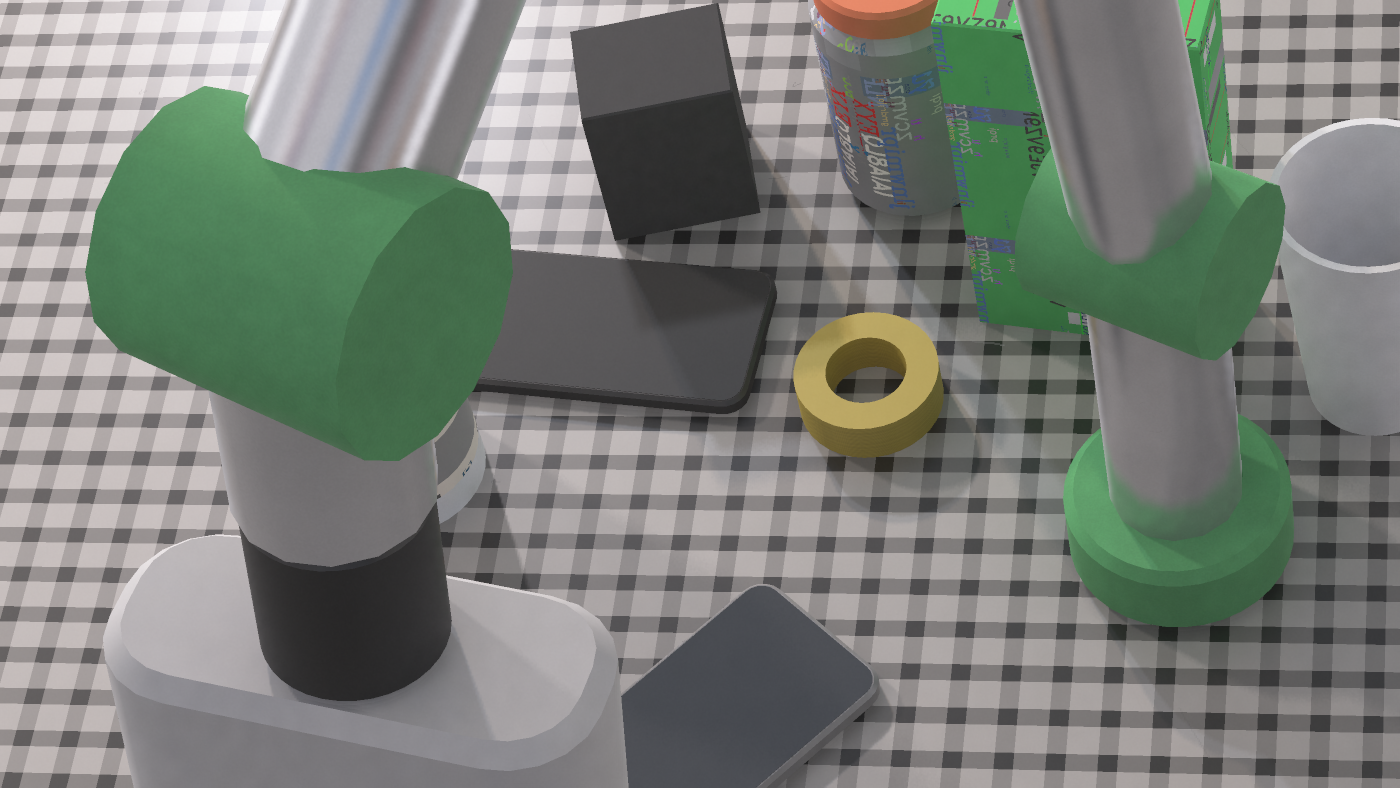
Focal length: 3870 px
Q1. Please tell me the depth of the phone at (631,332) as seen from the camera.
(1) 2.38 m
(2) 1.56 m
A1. (2) 1.56 m

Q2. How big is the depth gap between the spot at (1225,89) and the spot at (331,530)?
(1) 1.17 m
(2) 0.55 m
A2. (2) 0.55 m

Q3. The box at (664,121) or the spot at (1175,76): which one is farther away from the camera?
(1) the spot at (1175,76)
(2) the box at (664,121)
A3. (2) the box at (664,121)

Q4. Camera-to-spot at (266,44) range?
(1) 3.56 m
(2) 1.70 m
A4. (2) 1.70 m

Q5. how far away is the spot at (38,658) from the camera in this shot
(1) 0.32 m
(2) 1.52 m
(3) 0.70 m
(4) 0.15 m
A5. (2) 1.52 m

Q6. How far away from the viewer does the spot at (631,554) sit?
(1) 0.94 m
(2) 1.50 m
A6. (2) 1.50 m

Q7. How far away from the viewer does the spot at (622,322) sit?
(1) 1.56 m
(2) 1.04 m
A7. (1) 1.56 m

